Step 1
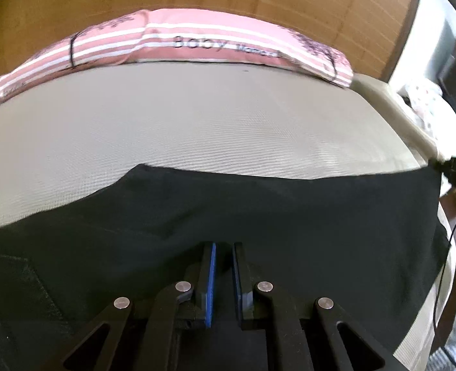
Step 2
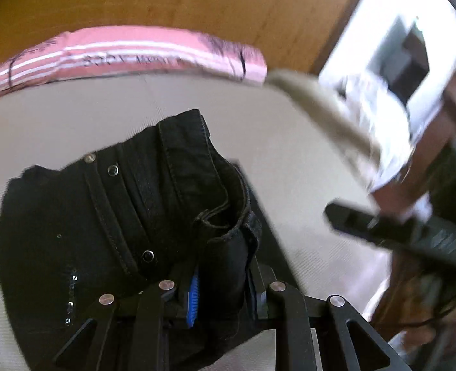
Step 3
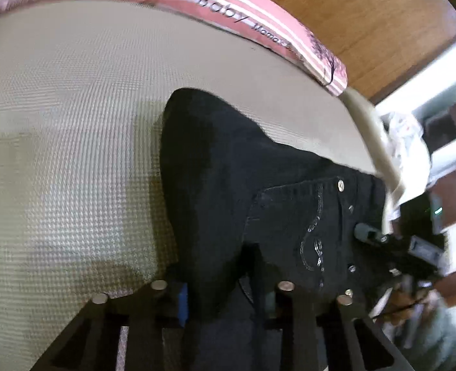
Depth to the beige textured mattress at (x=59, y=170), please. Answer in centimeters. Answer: ~9.5 cm.
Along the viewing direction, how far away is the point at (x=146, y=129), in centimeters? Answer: ~14.2 cm.
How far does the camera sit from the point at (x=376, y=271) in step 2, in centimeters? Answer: ~28.3 cm.
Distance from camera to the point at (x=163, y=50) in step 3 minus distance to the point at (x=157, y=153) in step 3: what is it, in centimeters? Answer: ~4.5 cm.
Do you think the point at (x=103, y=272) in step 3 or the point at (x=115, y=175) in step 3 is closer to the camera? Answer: The point at (x=103, y=272) in step 3.
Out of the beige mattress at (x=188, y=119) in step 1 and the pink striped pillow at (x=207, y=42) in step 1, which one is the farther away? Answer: The pink striped pillow.
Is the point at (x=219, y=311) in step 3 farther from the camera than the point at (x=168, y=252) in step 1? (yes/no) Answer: No.
